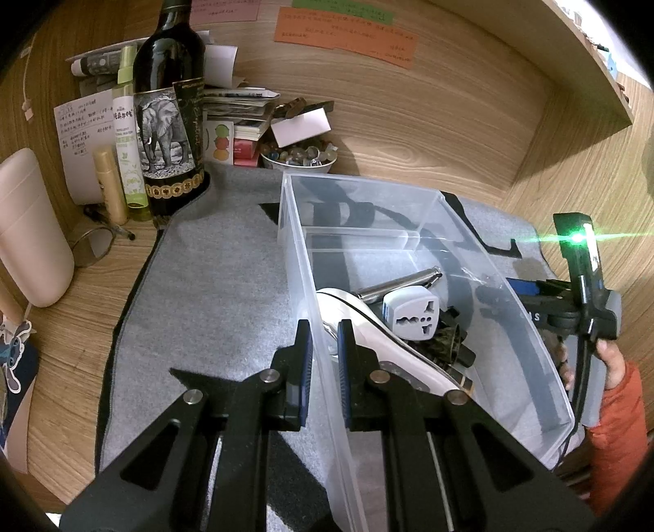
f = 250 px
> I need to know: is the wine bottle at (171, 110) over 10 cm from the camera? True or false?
true
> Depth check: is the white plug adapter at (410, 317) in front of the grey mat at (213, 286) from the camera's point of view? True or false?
true
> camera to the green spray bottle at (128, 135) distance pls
about 17.3 cm
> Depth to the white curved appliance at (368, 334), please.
about 14.8 cm
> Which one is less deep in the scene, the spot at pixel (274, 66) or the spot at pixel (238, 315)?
the spot at pixel (238, 315)
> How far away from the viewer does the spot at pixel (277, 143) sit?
about 30.1 cm
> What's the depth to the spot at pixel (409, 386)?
about 7.0 cm
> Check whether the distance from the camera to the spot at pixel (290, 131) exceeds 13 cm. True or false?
true
